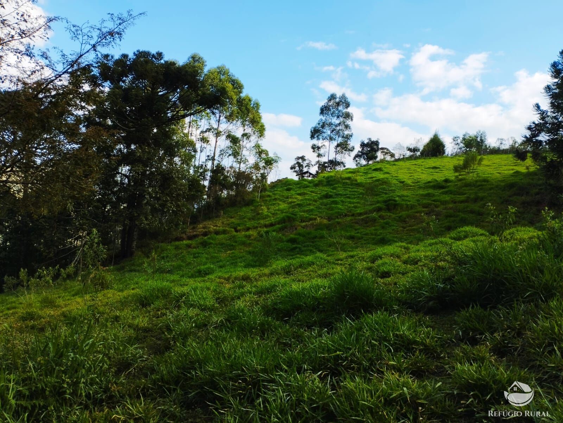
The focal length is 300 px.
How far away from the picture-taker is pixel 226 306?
5.38m

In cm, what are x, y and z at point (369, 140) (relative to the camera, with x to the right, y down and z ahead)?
(1479, -1201, 5103)

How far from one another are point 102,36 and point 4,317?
21.2 ft

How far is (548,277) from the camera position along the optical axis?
330 centimetres

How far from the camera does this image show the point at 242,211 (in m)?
21.8

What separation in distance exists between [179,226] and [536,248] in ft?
57.4

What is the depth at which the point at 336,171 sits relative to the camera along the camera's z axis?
28031mm

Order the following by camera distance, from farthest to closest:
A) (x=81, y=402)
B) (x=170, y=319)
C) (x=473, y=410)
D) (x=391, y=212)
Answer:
(x=391, y=212) → (x=170, y=319) → (x=81, y=402) → (x=473, y=410)

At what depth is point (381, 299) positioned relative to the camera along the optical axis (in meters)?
4.19

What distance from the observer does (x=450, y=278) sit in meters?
4.33

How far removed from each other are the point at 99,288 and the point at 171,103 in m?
11.7

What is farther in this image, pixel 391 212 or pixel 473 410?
pixel 391 212

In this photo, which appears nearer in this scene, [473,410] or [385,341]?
[473,410]

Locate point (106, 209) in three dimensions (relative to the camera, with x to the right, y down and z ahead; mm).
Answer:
(-9221, -83, 15992)

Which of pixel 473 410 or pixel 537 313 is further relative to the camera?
pixel 537 313

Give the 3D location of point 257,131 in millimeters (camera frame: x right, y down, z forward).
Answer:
(-2079, -6975, 26625)

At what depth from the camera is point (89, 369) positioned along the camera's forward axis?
3020 mm

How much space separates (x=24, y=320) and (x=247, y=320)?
5.23 meters

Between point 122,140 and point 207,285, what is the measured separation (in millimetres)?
9733

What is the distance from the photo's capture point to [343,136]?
127ft

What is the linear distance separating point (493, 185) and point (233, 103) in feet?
56.1

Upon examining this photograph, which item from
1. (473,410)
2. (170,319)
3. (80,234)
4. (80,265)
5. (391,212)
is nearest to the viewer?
(473,410)

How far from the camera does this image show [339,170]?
96.3 ft
